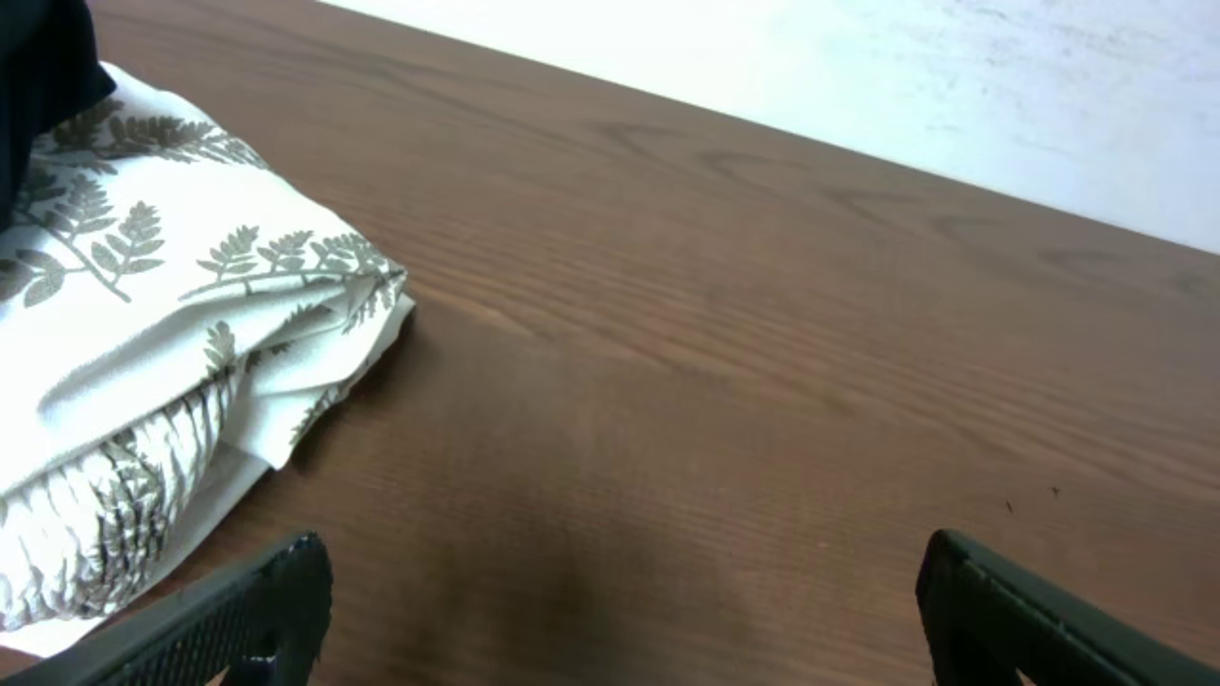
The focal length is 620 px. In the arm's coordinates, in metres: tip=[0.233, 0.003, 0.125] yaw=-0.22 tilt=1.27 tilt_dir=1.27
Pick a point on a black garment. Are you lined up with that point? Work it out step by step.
Black garment: at (58, 82)
Where the gripper would land if it went straight down: below the image
Offset right in the image ≈ -0.146 m
Offset up in the image ≈ 0.115 m
Image right, in the arm's axes = (cos(yaw), sin(yaw)) = (cos(-0.22), sin(-0.22)) = (0.976, -0.218)
Image up, in the arm's axes = (-sin(yaw), cos(yaw)) = (0.218, 0.976)
Move = offset right × image right + offset up × image up = -0.146 × (0.976, -0.218) + 0.115 × (0.218, 0.976) = (-0.117, 0.144) m
Target = tip + move = (0.233, 0.003) + (-0.117, 0.144) = (0.116, 0.147) m
Length of the move = √((-0.117)² + 0.144²) = 0.186 m
Lined up (within 0.02 m)? 0.186 ≥ 0.02, so no
